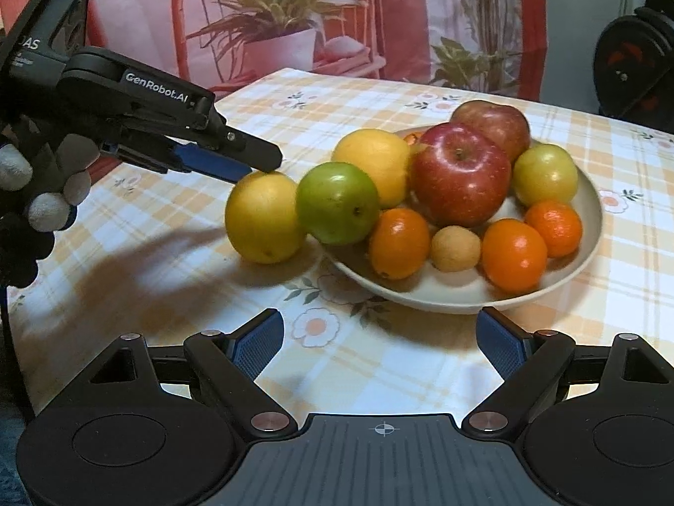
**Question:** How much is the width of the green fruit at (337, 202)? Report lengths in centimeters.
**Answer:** Roughly 4.5 centimeters

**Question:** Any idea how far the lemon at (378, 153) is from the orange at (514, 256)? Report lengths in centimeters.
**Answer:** Roughly 11.0 centimeters

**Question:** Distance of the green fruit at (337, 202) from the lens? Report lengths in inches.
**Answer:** Roughly 7.4 inches

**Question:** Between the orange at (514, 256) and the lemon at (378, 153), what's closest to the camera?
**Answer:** The orange

